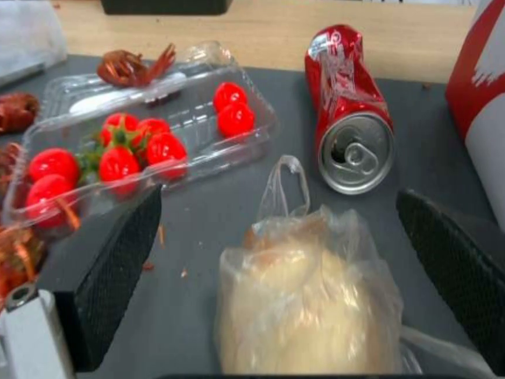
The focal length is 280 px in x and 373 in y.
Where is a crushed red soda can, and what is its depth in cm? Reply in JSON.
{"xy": [349, 110], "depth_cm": 19.3}
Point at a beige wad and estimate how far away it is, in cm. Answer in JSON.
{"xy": [308, 315], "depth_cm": 11.0}
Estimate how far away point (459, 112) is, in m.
0.252
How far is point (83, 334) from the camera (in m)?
0.070
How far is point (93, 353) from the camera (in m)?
0.074
